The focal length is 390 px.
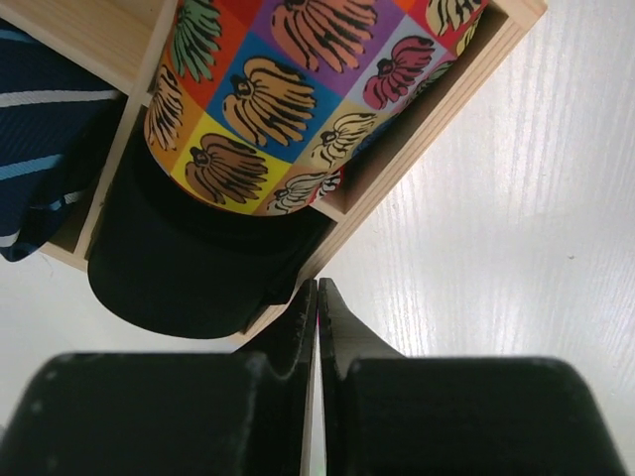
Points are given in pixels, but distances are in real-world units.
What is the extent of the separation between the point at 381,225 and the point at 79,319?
209 millimetres

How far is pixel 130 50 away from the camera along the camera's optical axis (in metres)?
0.123

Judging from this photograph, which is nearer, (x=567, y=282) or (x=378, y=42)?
(x=378, y=42)

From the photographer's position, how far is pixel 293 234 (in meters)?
0.128

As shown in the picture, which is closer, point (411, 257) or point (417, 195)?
point (417, 195)

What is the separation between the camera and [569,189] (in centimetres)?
18.3

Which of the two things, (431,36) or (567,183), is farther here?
(567,183)

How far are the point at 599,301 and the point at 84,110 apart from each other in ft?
0.874

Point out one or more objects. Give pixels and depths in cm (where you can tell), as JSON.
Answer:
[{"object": "black tie", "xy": [50, 129]}, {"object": "wooden box", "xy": [417, 134], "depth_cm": 11.3}]

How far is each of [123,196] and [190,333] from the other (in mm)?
55

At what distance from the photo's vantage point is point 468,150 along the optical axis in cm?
17.4

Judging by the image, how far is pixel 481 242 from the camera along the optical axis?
20.4 cm

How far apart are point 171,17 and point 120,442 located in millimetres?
102

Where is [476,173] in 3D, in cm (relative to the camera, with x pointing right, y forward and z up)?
(7.3, 18.0, 3.2)

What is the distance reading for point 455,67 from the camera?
0.105 m

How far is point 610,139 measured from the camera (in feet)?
0.547

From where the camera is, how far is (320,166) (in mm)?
96

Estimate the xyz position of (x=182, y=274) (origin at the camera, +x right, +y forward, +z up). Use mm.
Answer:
(-44, 123, -10)
